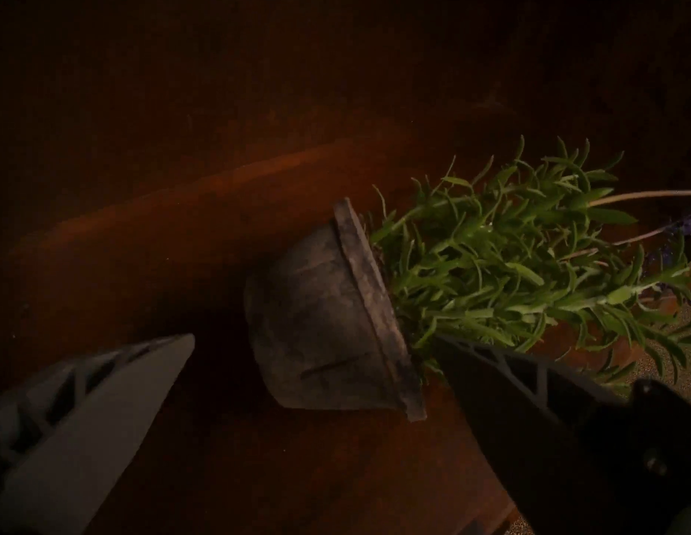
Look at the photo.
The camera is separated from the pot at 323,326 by 112 millimeters.
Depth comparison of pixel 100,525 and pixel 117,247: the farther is pixel 117,247.
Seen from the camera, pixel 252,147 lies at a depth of 286 millimeters.
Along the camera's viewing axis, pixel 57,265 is 207 millimeters out.
